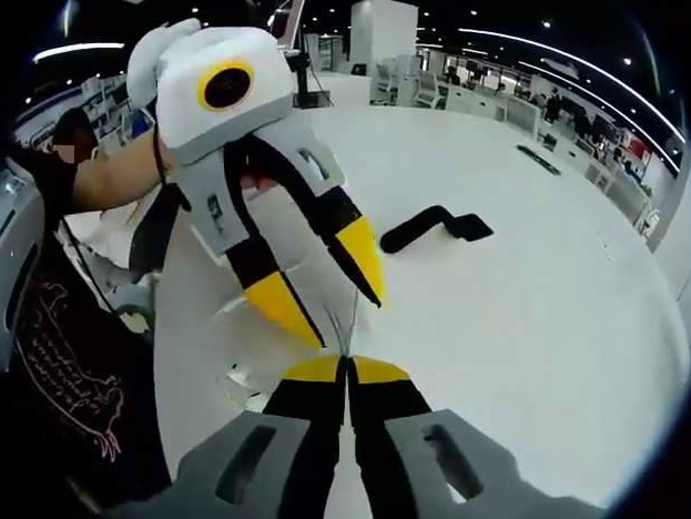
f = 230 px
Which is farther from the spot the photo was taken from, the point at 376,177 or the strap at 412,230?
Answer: The point at 376,177.
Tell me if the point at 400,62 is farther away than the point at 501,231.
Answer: Yes.
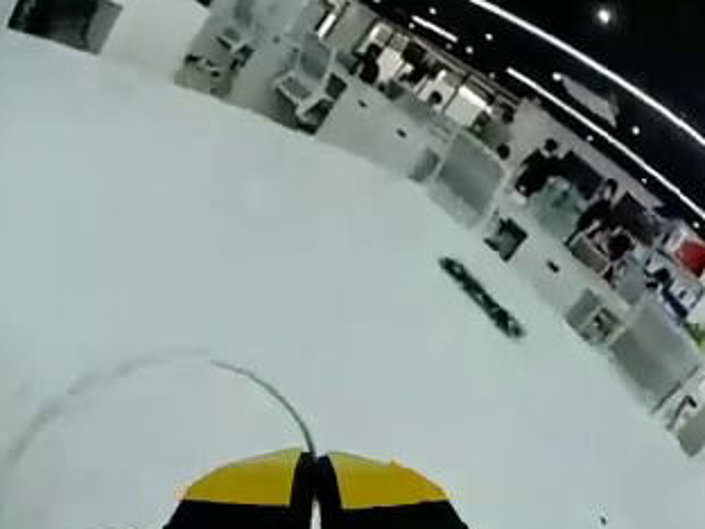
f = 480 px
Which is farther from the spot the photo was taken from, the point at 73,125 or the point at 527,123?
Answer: The point at 527,123.
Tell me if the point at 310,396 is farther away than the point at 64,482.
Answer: Yes.
